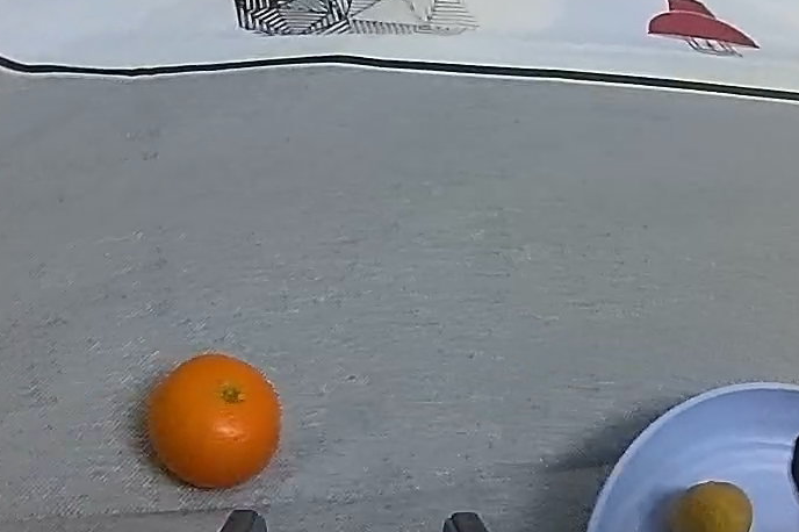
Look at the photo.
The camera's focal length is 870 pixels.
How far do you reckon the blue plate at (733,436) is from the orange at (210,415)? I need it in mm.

184

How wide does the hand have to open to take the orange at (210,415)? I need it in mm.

39

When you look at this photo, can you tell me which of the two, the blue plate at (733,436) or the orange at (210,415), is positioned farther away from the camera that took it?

blue plate

